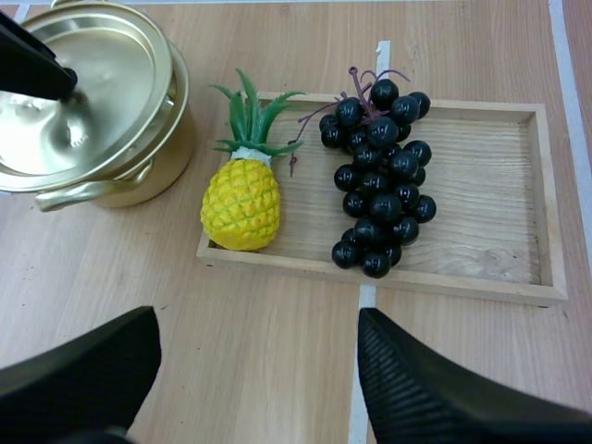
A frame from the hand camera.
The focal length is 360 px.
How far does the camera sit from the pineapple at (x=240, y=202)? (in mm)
241

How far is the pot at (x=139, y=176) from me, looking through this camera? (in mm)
268

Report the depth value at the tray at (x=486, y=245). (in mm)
269

